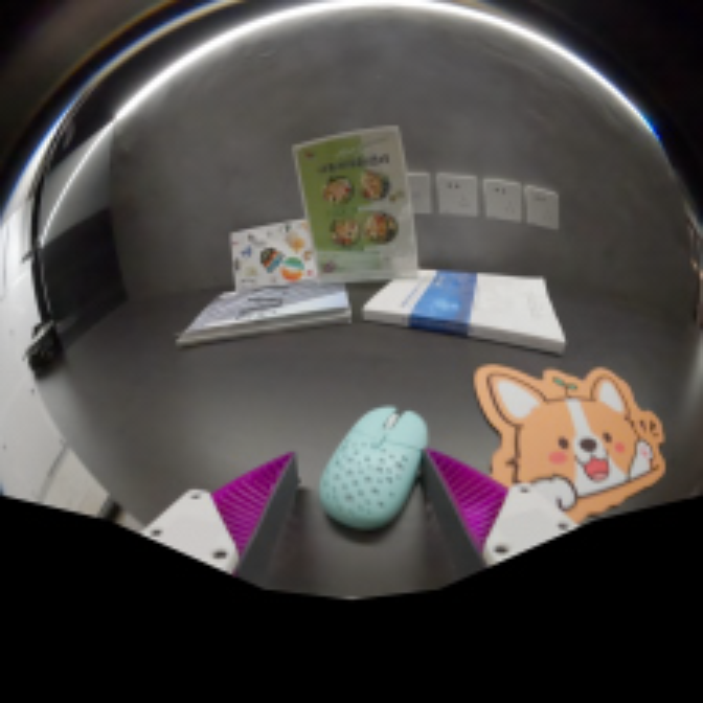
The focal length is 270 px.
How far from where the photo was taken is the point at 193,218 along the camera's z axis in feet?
2.05

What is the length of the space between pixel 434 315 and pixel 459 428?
0.605 ft

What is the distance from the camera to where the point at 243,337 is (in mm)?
418

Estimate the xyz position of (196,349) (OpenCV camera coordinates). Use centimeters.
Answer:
(-25.4, -0.1, 39.7)

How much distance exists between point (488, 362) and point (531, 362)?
62mm

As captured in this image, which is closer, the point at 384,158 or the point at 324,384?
the point at 324,384

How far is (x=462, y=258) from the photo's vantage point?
548 millimetres

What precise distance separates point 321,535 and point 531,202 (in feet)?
2.20

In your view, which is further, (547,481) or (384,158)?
(384,158)

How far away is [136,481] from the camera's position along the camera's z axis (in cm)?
17.6

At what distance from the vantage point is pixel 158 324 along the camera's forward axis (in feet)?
1.75

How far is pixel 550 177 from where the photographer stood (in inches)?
15.17

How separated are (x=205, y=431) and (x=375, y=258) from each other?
1.405 feet

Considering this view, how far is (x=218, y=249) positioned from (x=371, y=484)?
0.74 metres

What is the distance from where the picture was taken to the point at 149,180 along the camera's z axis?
1.859 ft

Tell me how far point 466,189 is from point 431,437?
0.51 metres

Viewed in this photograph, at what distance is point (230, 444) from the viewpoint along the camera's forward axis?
0.23 meters

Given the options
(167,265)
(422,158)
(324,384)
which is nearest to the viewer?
(324,384)

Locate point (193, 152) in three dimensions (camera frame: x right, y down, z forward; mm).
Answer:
(-452, -563, 513)

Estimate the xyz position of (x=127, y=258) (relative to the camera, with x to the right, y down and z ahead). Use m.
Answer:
(-0.880, -0.359, 0.744)

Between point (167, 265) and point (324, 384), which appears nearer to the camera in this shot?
point (324, 384)

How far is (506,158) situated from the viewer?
0.40 metres

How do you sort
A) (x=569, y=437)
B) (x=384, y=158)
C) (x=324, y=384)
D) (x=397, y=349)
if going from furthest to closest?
(x=384, y=158), (x=397, y=349), (x=324, y=384), (x=569, y=437)
